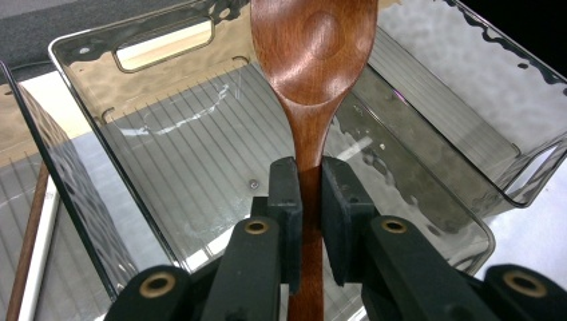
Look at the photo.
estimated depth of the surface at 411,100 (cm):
31.5
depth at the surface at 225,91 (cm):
27.8
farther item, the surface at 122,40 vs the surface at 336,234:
surface at 122,40
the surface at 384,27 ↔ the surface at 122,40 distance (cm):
29.6
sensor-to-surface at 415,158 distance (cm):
18.6
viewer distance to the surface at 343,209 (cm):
7.5
